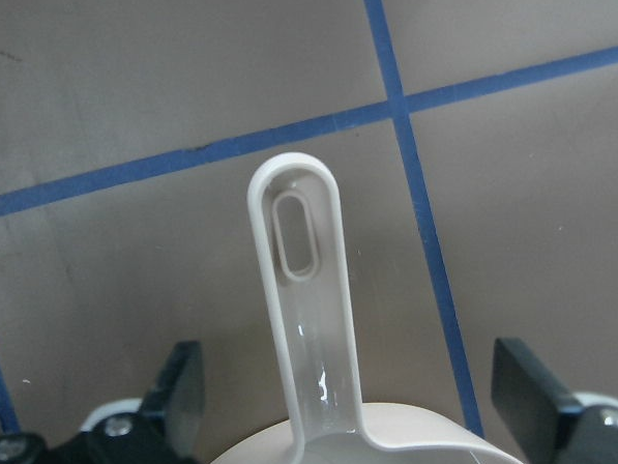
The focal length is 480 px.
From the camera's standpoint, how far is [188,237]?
25.2 cm

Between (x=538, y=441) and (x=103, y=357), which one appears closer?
(x=538, y=441)

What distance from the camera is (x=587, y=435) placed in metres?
0.09

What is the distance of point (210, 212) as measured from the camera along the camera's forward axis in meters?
0.25

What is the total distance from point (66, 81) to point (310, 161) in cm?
12.7

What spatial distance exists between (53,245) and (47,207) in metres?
0.02

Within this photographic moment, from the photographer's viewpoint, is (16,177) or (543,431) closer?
(543,431)

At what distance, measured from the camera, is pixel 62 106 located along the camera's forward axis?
23.8 centimetres

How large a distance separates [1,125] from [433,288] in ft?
0.78

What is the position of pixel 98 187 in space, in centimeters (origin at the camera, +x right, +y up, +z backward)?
(-10.5, 2.2, -24.3)

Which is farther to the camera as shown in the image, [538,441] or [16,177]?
[16,177]

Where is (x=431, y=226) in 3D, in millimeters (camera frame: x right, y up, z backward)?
(69, 3, -273)

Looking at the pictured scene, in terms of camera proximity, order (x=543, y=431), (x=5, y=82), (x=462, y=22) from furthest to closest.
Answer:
1. (x=462, y=22)
2. (x=5, y=82)
3. (x=543, y=431)

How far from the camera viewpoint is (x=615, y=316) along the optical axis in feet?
0.97

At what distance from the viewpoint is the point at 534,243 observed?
28.4 centimetres

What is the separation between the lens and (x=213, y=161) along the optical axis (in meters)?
0.25

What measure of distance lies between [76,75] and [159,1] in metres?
0.06

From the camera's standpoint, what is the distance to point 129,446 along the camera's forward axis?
9.0 centimetres

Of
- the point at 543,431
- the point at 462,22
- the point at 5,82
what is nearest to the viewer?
the point at 543,431

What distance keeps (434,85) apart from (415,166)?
1.82 inches

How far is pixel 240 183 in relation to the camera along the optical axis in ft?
0.83

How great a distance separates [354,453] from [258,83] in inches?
8.00

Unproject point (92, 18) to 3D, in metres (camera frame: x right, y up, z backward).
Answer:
(-0.107, 0.106, -0.238)
